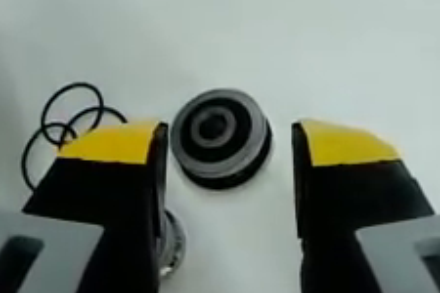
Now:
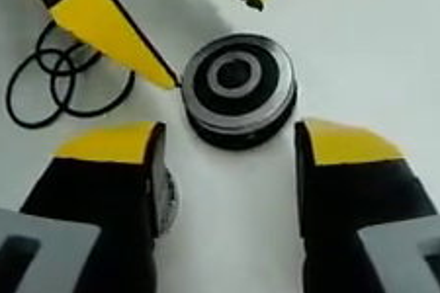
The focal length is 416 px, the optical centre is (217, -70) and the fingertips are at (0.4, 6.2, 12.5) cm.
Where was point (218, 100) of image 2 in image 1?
[202, 150]
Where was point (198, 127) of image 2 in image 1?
[188, 173]
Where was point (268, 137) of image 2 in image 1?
[250, 175]
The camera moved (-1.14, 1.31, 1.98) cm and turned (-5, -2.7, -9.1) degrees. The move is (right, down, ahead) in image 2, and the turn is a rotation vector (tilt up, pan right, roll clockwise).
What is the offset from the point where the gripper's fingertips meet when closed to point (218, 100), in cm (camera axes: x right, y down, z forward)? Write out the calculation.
In image 1: (202, 150)
Lens distortion: too large to triangulate
Depth by eye ≈ 13.6 cm
Right of the camera ≈ 0.0 cm
Down from the camera ≈ 5.9 cm
From the fingertips = (right, down, depth) − fingertips = (0.0, 5.9, 13.6) − (0.4, 6.2, 12.5) = (-0.4, -0.3, 1.1) cm
Is that point where the fingertips would close? maybe
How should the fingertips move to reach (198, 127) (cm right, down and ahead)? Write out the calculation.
In image 1: (188, 173)
Lens distortion: too large to triangulate
Depth by eye ≈ 13.8 cm
Right of the camera ≈ -0.7 cm
Down from the camera ≈ 7.1 cm
From the fingertips = (right, down, depth) − fingertips = (-0.7, 7.1, 13.8) − (0.4, 6.2, 12.5) = (-1.1, 0.9, 1.3) cm
Is that point where the fingertips would close? maybe
